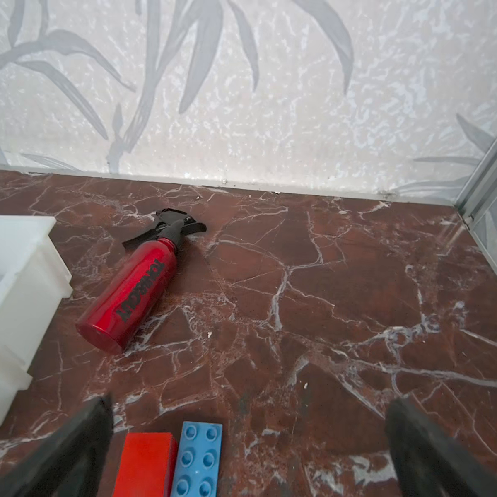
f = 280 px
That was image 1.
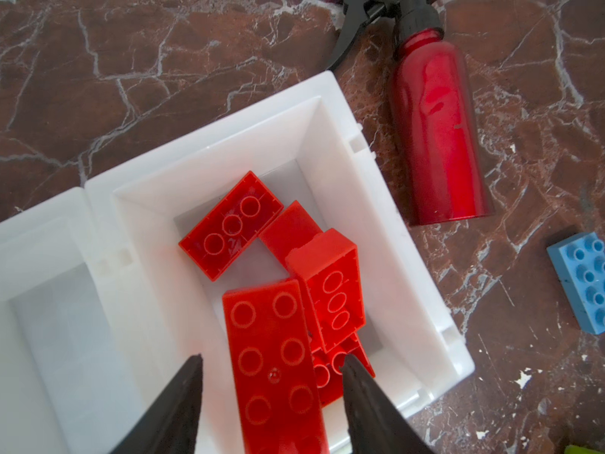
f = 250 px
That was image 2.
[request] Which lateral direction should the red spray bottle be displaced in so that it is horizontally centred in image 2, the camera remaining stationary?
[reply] left
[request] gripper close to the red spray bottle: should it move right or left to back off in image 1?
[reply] right
